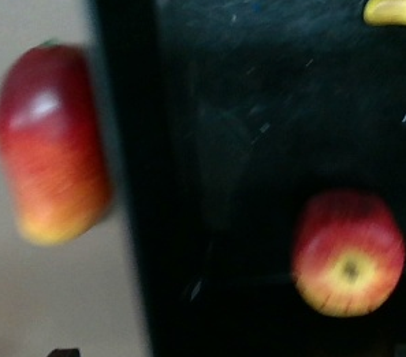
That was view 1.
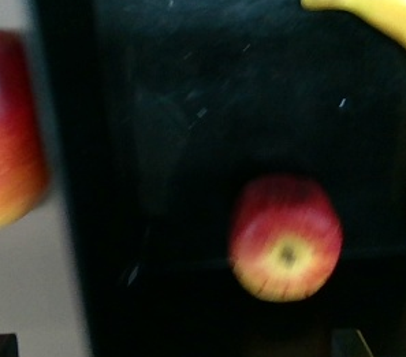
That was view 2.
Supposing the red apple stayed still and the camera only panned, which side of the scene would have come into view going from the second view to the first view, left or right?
Left.
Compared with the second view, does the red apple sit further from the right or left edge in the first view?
Left.
